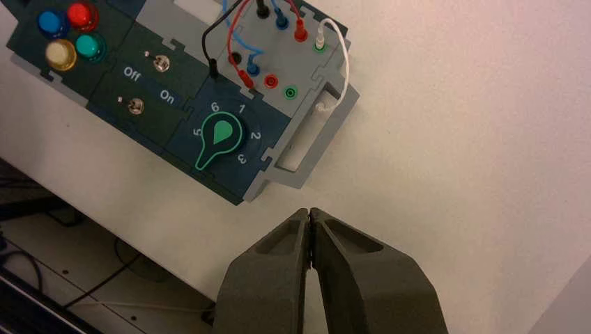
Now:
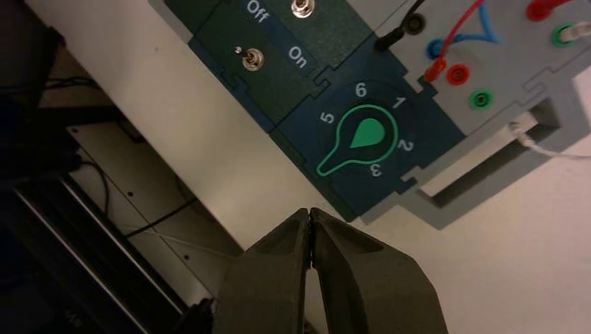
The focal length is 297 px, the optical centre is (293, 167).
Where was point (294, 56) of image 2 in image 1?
[164, 96]
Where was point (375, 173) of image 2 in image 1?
[242, 161]
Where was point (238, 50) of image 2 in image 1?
[120, 99]
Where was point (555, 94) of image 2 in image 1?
[330, 79]
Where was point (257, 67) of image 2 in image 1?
[140, 110]
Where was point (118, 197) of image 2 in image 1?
[52, 276]
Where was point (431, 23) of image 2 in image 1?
[244, 55]
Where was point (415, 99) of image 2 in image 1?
[251, 103]
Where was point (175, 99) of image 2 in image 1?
[91, 162]
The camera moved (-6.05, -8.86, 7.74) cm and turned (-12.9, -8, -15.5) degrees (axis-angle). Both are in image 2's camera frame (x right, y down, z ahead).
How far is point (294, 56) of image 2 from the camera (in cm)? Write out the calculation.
Match in image 1: (164, 96)
Lens distortion: small
Without the rotation = (164, 96) rotated by (12.9, 8, 15.5) degrees = (234, -3)
Disparity in x = 234 - 294 = -60 px
Pixels from centre = 234 - 293 = -59 px
Depth = (focal length · move right - pixels from centre · move ahead) / disparity = (297 · (-6.05) - (-59) · 7.74) / (-60) = (-1796.85 - (-456.66)) / (-60) = -1340.19 / (-60) = 22.3 cm
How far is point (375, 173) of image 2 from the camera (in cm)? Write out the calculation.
Match in image 1: (242, 161)
Lens distortion: small
Without the rotation = (242, 161) rotated by (12.9, 8, 15.5) degrees = (295, 86)
Disparity in y = 86 - 173 = -87 px
Pixels from centre = 86 - 167 = -81 px
Depth = (focal length · move down - pixels from centre · move ahead) / disparity = (297 · (-8.86) - (-81) · 7.74) / (-87) = (-2631.42 - (-626.94)) / (-87) = -2004.48 / (-87) = 23.0 cm
